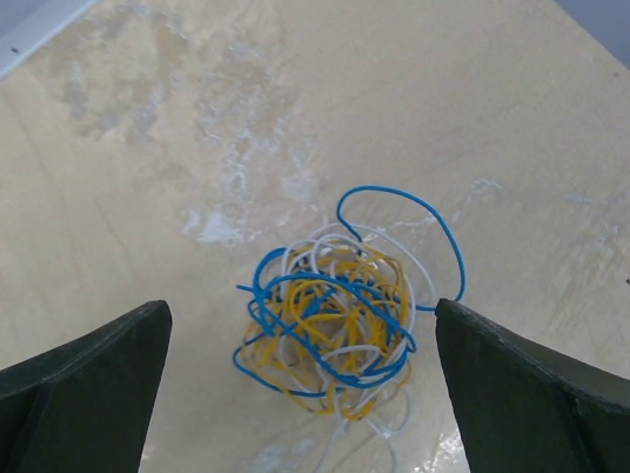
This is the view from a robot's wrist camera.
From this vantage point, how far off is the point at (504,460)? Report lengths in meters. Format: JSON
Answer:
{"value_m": 0.097}
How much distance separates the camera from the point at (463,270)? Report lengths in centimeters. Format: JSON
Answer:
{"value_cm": 24.1}
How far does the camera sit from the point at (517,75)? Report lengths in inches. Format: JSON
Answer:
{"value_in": 10.3}
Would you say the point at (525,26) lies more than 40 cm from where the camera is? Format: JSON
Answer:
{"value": false}
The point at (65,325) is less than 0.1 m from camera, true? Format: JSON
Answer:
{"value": false}
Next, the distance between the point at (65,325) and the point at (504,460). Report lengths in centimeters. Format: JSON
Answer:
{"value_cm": 21.8}
